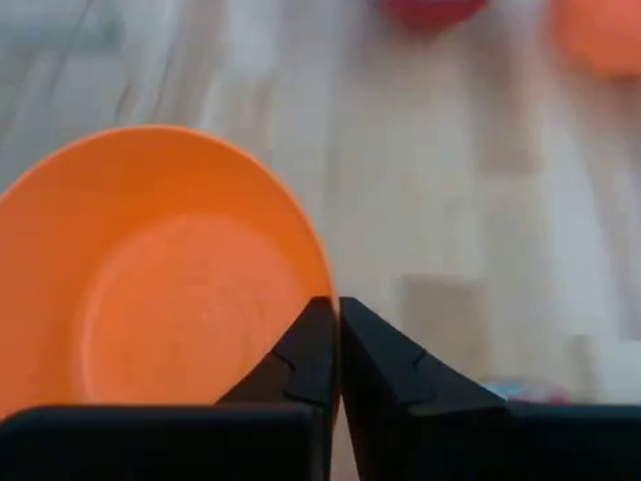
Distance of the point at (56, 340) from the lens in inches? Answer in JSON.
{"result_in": 5.4}
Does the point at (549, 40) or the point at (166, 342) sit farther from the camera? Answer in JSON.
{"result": "point at (549, 40)"}
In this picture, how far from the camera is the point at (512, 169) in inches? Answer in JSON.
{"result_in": 11.0}
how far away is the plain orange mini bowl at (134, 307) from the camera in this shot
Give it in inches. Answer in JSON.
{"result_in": 5.6}
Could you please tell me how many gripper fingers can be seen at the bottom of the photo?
Two gripper fingers can be seen.
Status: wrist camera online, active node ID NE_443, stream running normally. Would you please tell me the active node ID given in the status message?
The active node ID is NE_443.
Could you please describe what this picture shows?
A black gripper is at the rim of an orange bowl on a wooden surface, with a few blurry red, orange and multicoloured objects near the edges of the view.
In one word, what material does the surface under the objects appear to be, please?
Wood
